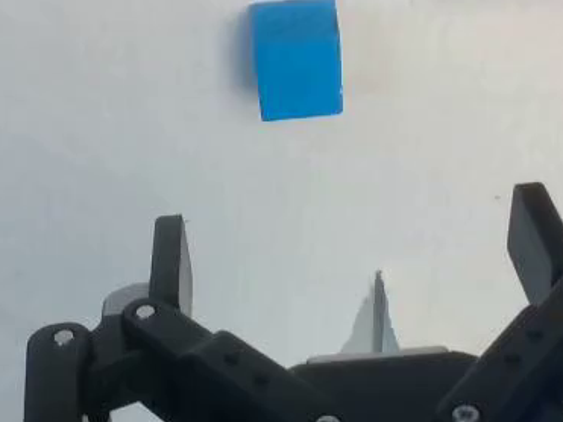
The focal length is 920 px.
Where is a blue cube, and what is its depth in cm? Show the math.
Pixel: (296, 32)
Endpoints: (292, 1), (303, 117)
Size in pixels = √((303 - 292)² + (117 - 1)²) = 117 px
Actual size ≈ 6.7 cm
Depth = focal length · actual size / size in pixels = 920 · 6.7 / 117 = 52.7 cm
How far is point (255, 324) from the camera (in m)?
0.743
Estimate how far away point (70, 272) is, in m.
0.710
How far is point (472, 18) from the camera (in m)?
0.556
